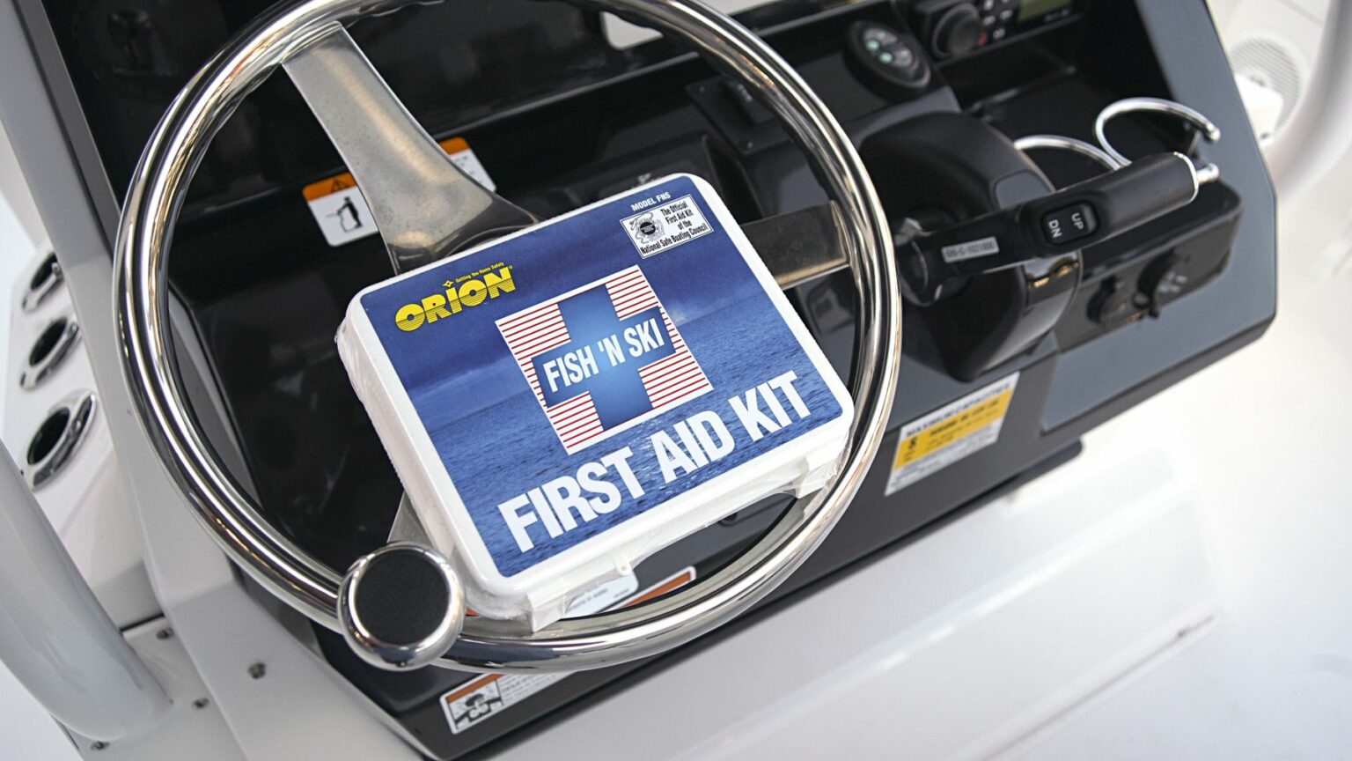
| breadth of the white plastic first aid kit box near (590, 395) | 7.1 inches |
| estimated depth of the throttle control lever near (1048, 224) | 26.6 inches |
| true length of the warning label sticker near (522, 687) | 6.3 inches |
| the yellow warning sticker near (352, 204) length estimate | 3.8 inches |
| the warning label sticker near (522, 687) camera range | 31.0 inches |
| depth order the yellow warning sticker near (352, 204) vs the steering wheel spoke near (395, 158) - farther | the yellow warning sticker |
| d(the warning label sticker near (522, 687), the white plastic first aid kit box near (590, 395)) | 11.2 inches |
